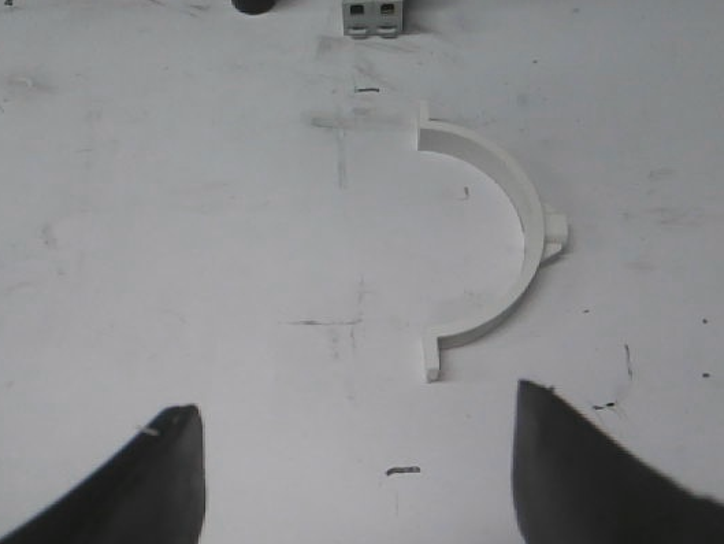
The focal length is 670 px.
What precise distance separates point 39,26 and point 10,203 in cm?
12.6

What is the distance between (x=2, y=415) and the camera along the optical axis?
319 millimetres

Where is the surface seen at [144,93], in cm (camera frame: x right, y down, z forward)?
(-12.8, -10.4, 39.4)

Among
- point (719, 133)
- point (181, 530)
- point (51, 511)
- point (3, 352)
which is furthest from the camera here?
point (719, 133)

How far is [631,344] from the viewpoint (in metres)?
0.329

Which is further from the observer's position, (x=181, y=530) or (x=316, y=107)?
(x=316, y=107)

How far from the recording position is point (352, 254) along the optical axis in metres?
0.351

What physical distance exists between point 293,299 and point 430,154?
11.3cm

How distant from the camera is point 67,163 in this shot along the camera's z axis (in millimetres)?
375

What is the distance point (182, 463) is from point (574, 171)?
314 millimetres

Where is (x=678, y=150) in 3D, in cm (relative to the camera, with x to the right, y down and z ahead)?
(17.2, -6.6, 37.3)

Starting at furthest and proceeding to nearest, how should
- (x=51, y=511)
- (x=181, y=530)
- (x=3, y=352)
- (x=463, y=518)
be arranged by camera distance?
(x=3, y=352), (x=463, y=518), (x=181, y=530), (x=51, y=511)

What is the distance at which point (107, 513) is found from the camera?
0.080m

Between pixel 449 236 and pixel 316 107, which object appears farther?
pixel 316 107

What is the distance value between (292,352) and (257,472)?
0.188 ft

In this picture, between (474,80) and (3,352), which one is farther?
(474,80)

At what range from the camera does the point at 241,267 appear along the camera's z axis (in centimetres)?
34.9

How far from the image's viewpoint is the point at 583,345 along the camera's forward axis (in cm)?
32.9

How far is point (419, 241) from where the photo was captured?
1.160ft

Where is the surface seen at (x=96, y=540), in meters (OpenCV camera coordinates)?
(-0.029, 0.029, 0.074)

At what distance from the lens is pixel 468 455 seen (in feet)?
1.014

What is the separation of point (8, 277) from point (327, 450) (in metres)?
0.188
